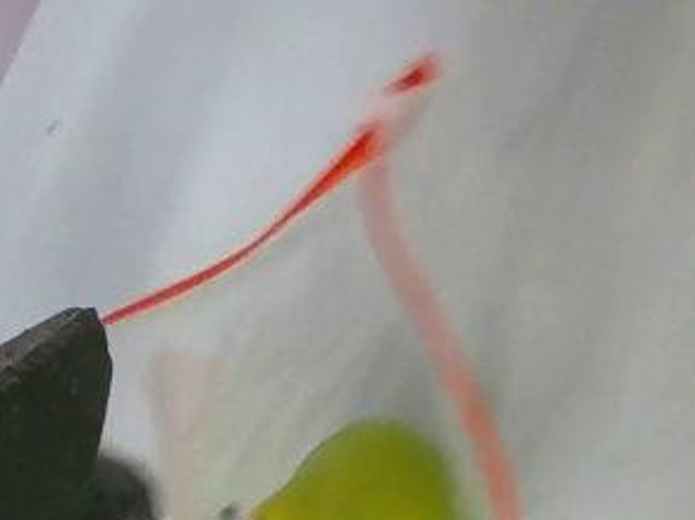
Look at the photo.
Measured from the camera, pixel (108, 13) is 74 cm away.
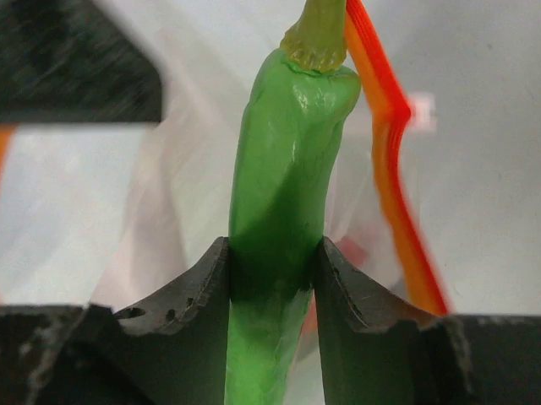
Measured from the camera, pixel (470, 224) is 28 cm away.
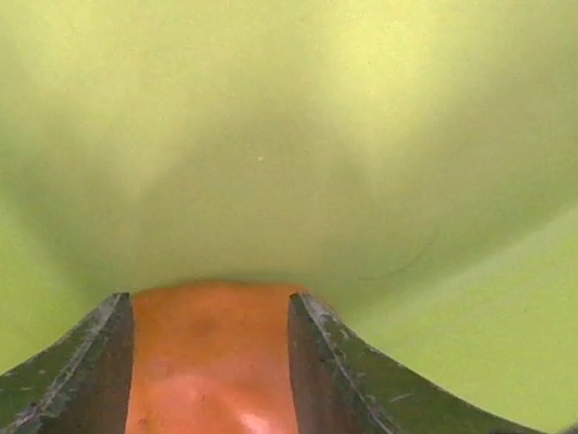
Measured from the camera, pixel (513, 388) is 21 cm away.
